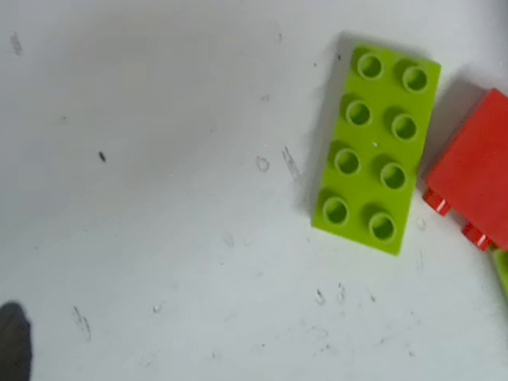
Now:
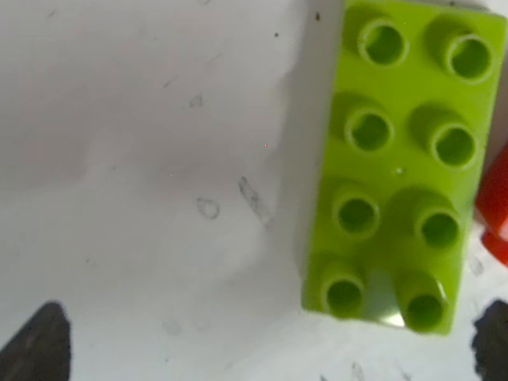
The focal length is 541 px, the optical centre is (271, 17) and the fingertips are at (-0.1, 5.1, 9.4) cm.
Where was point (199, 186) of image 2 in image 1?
[259, 150]
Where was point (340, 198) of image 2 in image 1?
[339, 152]
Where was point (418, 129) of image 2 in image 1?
[386, 118]
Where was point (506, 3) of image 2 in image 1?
[445, 62]
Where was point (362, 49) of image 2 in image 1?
[359, 69]
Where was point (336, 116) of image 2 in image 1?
[342, 107]
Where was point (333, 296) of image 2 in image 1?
[330, 213]
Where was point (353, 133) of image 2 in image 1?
[350, 116]
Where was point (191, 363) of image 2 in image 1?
[237, 267]
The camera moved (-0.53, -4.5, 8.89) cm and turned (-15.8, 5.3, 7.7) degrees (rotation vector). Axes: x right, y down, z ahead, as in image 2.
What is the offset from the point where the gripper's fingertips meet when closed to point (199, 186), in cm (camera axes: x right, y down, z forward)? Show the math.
Match in image 1: (259, 150)
Lens distortion: small
Without the rotation = (259, 150) rotated by (15.8, -5.3, -7.7) degrees = (217, 3)
Parallax in y = 3 - 186 = -183 px
Pixels from centre = 3 - 17 = -14 px
Depth = (focal length * move down - pixels from centre * move ahead) / parallax = (541 * (-4.5) - (-14) * 8.89) / (-183) = (-2434.5 - (-124.46)) / (-183) = -2310.04 / (-183) = 12.6 cm
Right of the camera: about -1.7 cm
Down from the camera: about 3.7 cm
Offset = (right, down, depth) - fingertips = (-1.7, 3.7, 12.6) - (-0.1, 5.1, 9.4) = (-1.6, -1.4, 3.2) cm
Would the fingertips close on that exact spot? no
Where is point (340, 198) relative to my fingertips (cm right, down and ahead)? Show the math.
Match in image 1: (339, 152)
Lens distortion: small
Without the rotation = (339, 152) rotated by (15.8, -5.3, -7.7) degrees = (294, -7)
Parallax in y = -7 - 198 = -205 px
Pixels from centre = -7 - 17 = -24 px
Depth = (focal length * move down - pixels from centre * move ahead) / parallax = (541 * (-4.5) - (-24) * 8.89) / (-205) = (-2434.5 - (-213.36)) / (-205) = -2221.14 / (-205) = 10.8 cm
Right of the camera: about 1.4 cm
Down from the camera: about 3.4 cm
Offset = (right, down, depth) - fingertips = (1.4, 3.4, 10.8) - (-0.1, 5.1, 9.4) = (1.5, -1.7, 1.4) cm
Would the fingertips close on that exact spot? no
